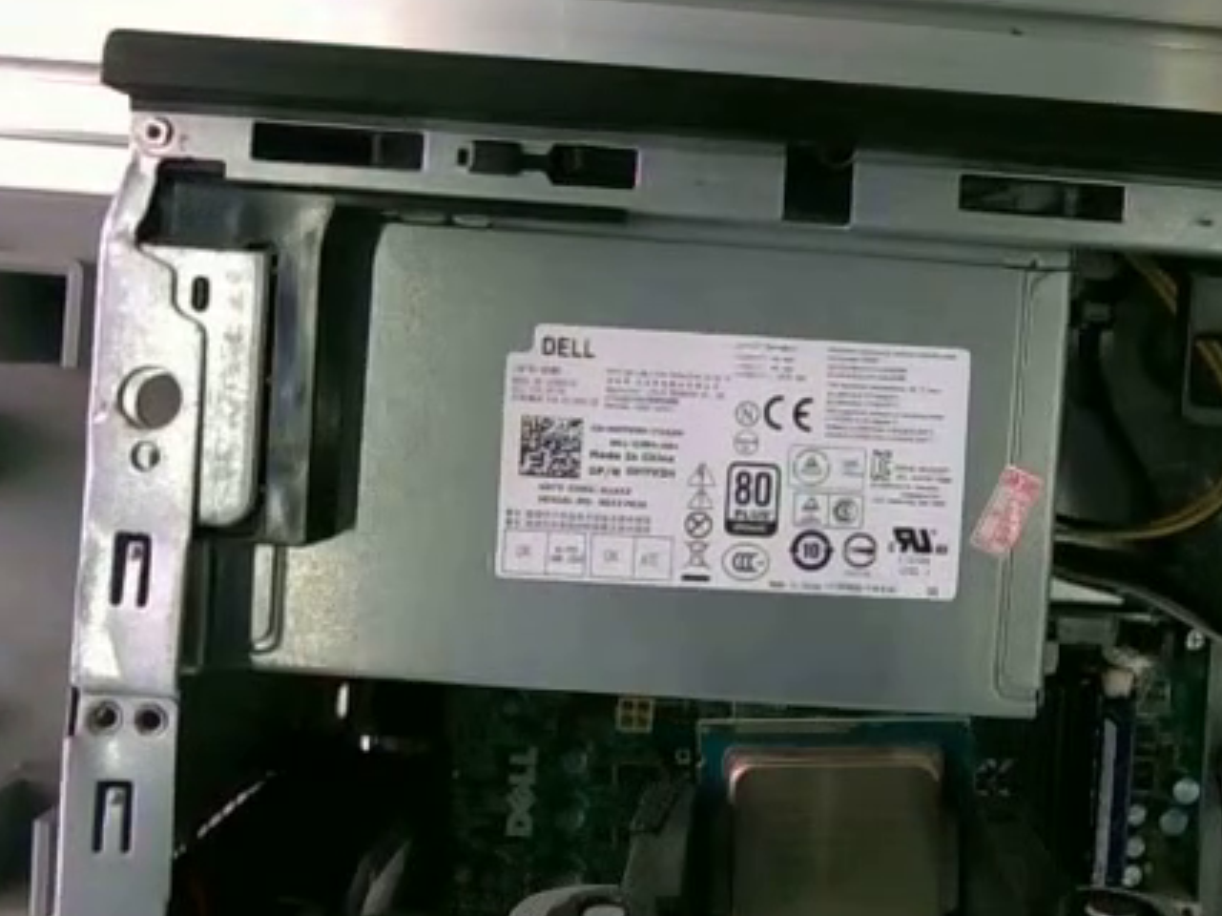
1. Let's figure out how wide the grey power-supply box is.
3.1 in
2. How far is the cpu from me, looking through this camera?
5.9 in
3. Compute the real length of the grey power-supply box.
4.5 in
